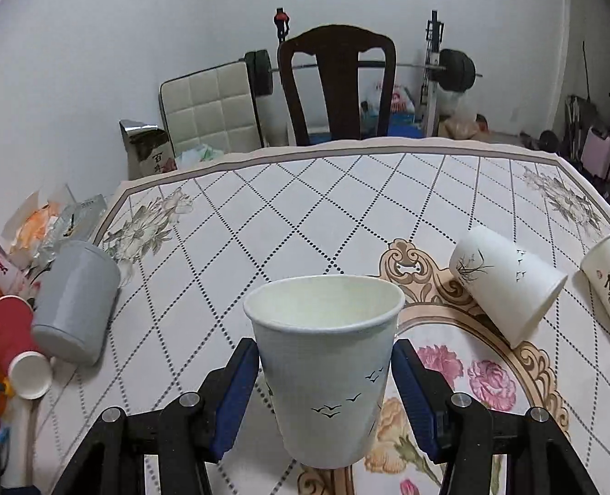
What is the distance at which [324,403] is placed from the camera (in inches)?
3.63

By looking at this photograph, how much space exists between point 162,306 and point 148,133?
32.75 inches

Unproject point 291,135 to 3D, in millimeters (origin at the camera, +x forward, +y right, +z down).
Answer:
(2089, -111, -879)

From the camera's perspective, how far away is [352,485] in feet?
0.431

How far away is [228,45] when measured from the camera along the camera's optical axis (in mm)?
1581

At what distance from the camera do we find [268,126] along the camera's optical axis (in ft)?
6.869

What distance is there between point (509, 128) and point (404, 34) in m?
1.406

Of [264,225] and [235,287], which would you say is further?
[264,225]

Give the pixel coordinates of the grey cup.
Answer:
(75, 300)

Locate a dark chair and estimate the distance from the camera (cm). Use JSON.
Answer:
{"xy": [336, 89], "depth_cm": 92.1}

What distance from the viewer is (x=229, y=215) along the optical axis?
34.2 centimetres

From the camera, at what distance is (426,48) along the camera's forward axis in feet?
5.278

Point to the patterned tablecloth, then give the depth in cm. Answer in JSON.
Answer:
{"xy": [308, 217], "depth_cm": 31.9}

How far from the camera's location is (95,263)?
23.0 cm

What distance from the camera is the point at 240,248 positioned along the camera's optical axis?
0.297m

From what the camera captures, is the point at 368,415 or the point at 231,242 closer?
the point at 368,415

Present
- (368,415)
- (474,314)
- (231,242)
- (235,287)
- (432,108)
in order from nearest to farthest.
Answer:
(368,415)
(474,314)
(235,287)
(231,242)
(432,108)

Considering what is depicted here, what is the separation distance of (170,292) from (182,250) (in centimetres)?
6.0

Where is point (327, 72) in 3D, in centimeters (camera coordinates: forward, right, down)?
(88.4, 6.9, -64.0)

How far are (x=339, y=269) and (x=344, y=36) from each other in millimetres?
972

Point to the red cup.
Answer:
(18,346)
